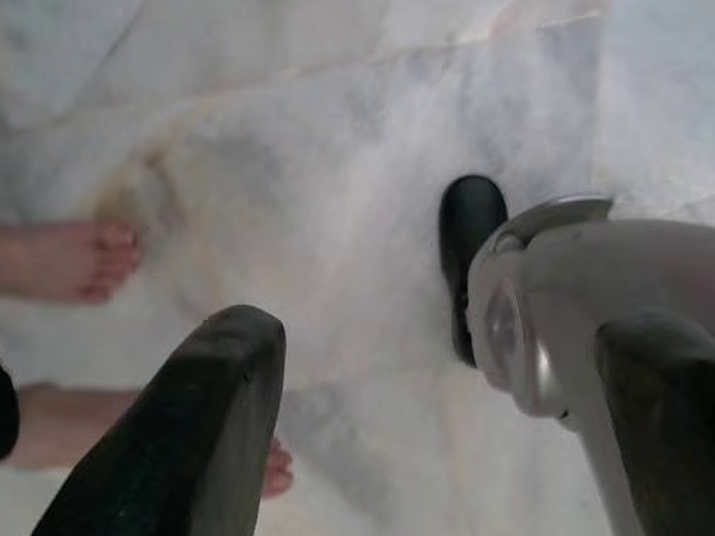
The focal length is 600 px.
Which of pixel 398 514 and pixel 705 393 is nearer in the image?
pixel 705 393

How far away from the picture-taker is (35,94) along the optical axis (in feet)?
2.070

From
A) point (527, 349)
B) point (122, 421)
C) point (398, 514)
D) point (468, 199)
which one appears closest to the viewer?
point (122, 421)

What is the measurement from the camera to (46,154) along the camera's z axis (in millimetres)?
634

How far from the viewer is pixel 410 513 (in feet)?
2.098

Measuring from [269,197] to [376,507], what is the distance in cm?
35.5

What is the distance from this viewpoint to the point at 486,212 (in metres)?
0.561

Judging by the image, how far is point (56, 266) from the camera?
0.604 meters

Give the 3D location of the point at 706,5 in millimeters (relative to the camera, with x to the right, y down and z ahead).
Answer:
(329, -248, 542)

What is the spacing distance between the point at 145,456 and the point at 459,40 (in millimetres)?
573

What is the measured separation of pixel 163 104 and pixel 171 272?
169 mm

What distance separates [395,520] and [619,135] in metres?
0.469

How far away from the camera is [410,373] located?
2.026ft

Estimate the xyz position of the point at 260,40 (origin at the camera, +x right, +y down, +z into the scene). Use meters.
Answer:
(-0.093, -0.221, 0.592)

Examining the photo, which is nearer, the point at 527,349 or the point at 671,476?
the point at 671,476

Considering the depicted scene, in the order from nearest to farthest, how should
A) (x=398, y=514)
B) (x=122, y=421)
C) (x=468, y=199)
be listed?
(x=122, y=421), (x=468, y=199), (x=398, y=514)

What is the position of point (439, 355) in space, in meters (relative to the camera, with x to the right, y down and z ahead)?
(0.086, 0.092, 0.611)

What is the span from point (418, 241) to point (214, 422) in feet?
1.767

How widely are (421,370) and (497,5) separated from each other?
0.367 m

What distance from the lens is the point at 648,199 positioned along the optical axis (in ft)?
1.855

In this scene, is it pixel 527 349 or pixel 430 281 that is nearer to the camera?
pixel 527 349

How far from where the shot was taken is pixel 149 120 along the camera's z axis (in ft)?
2.015

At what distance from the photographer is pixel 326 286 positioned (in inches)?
24.22
